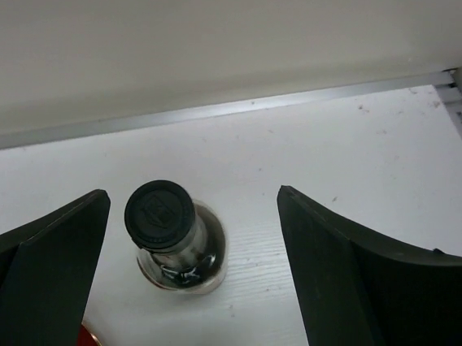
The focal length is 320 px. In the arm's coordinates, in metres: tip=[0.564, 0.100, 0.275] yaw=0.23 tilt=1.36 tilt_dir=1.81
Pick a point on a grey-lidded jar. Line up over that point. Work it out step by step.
Grey-lidded jar: at (177, 234)
Where the gripper would land: (192, 195)
Gap right in the image ≈ -0.006 m
Gap up in the image ≈ -0.019 m
Image right, in the arm's axes = (cos(yaw), sin(yaw)) = (cos(0.23), sin(0.23)) = (0.974, 0.228)
Image up, in the arm's axes = (-sin(yaw), cos(yaw)) = (-0.228, 0.974)
Move = gap right * image right + gap up * image up = -0.006 * (0.974, 0.228) + (-0.019) * (-0.228, 0.974) = (-0.002, -0.020) m
Goal = tip + move = (0.564, 0.100) + (-0.002, -0.020) = (0.562, 0.080) m
Length of the move = sqrt((-0.002)^2 + (-0.020)^2) = 0.02010 m
Lined up to begin with (within 0.02 m)? 0.02010 >= 0.02, so no
